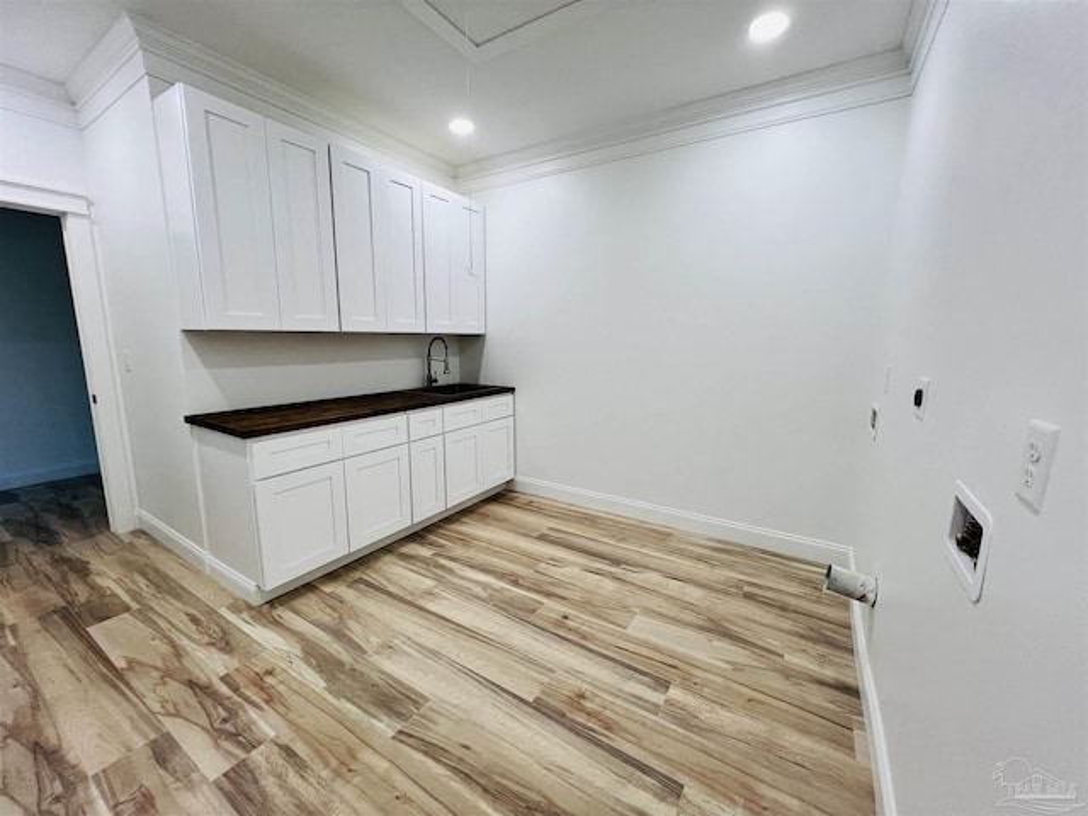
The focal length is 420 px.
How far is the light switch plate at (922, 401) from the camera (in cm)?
129.9
